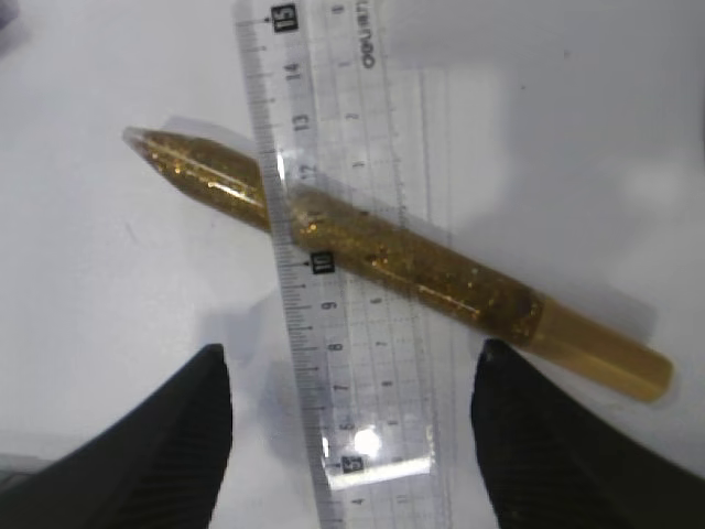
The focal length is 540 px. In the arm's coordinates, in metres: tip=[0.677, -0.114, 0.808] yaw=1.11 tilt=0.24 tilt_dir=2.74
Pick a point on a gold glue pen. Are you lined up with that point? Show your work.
Gold glue pen: pixel (397, 259)
Where the gripper would land: (349, 349)
Offset right in the image ≈ 0.010 m
Offset up in the image ≈ 0.022 m
Image right, in the arm's axes = (cos(yaw), sin(yaw)) = (cos(1.11), sin(1.11)) = (0.445, 0.896)
Image up, in the arm's axes = (-sin(yaw), cos(yaw)) = (-0.896, 0.445)
Move = offset right * image right + offset up * image up = 0.010 * (0.445, 0.896) + 0.022 * (-0.896, 0.445) = (-0.015, 0.019) m
Goal = tip + move = (0.677, -0.114) + (-0.015, 0.019) = (0.662, -0.095) m
Distance to move = sqrt((-0.015)^2 + 0.019^2) = 0.024 m
Lined up (within 0.02 m)? 0.024 >= 0.02, so no
